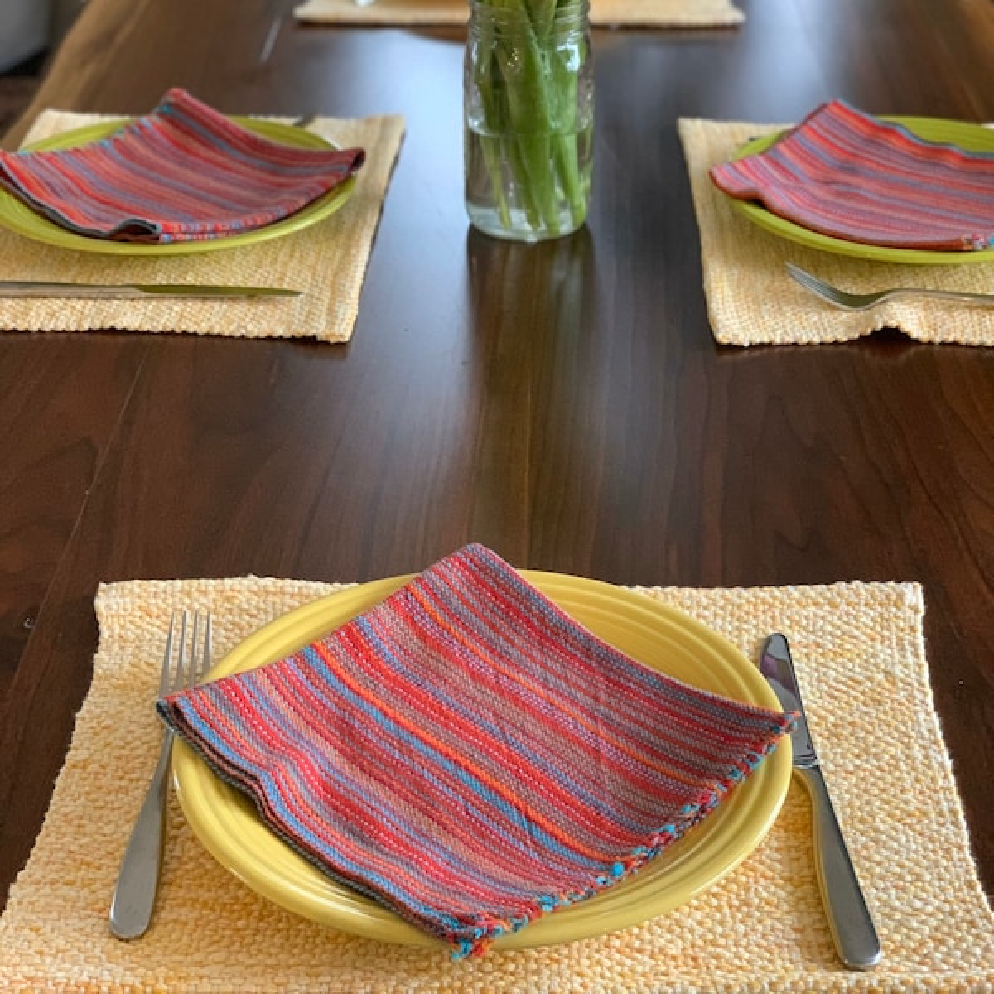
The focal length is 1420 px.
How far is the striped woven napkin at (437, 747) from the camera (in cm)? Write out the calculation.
Edge pixels: (174, 747), (791, 747)
True size parallel to the image plane ≈ 26.9 cm
Apparent size = 791 - 174 = 617 px
Distance = focal length · true size / apparent size = 1420 · 26.9 / 617 = 61.9 cm
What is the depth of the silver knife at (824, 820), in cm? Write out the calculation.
Edge pixels: (765, 638), (866, 970)
True size parallel to the image plane ≈ 14.8 cm
Apparent size = √((866 - 765)² + (970 - 638)²) = 347 px
Distance = focal length · true size / apparent size = 1420 · 14.8 / 347 = 60.6 cm
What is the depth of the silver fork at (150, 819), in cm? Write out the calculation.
Edge pixels: (198, 610), (128, 940)
True size parallel to the image plane ≈ 14.6 cm
Apparent size = √((198 - 128)² + (940 - 610)²) = 337 px
Distance = focal length · true size / apparent size = 1420 · 14.6 / 337 = 61.5 cm
